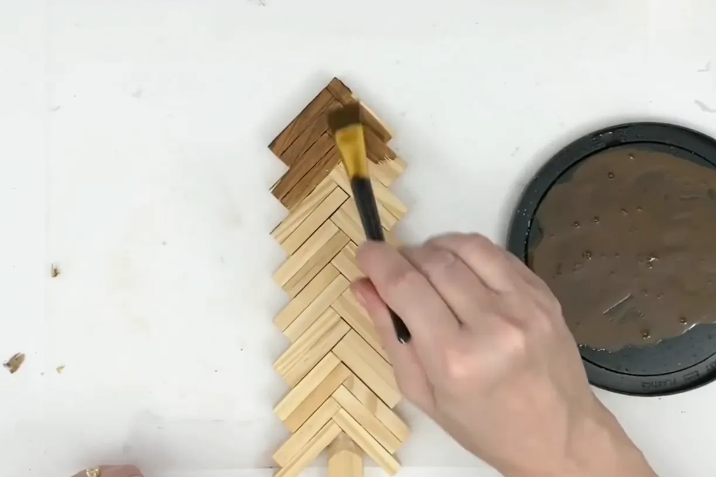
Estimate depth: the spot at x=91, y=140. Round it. 55 cm.
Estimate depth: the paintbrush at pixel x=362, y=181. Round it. 46 cm.
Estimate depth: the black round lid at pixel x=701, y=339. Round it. 53 cm.
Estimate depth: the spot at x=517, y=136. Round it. 55 cm.
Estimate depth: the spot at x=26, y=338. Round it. 54 cm.
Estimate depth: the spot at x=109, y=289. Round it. 54 cm.
